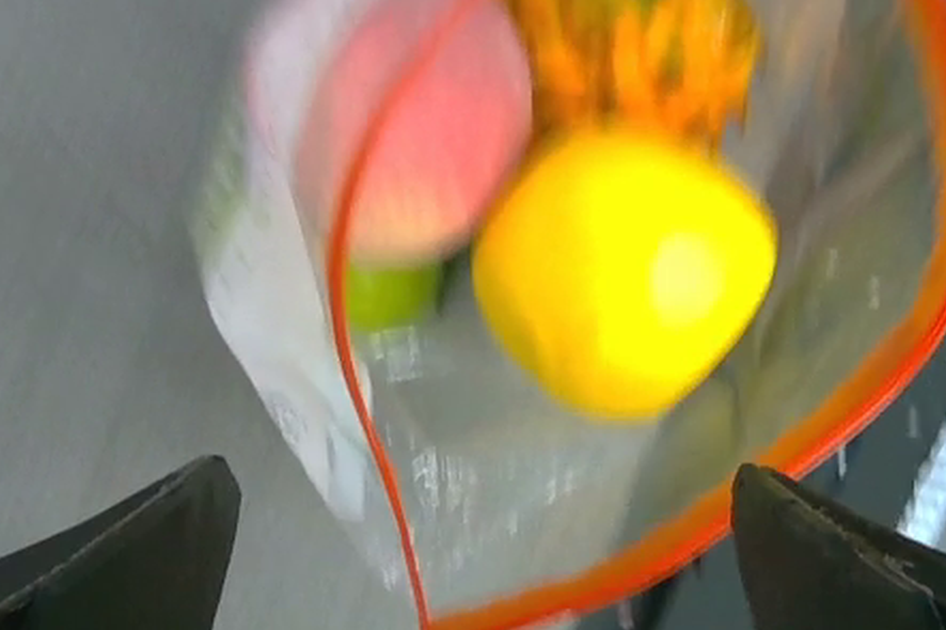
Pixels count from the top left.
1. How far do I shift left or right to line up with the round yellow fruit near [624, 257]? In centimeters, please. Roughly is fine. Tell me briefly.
Probably 3cm to the right.
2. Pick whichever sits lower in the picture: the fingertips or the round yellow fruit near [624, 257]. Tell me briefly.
The fingertips are lower in the picture.
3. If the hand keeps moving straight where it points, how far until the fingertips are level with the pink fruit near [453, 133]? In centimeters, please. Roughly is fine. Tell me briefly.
10cm or so.
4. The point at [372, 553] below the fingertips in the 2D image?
Yes.
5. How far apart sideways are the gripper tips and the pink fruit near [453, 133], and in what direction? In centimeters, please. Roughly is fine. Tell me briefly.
1cm to the left or so.
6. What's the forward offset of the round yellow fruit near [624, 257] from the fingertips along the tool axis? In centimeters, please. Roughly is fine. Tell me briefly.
Roughly 7cm ahead of the tips.
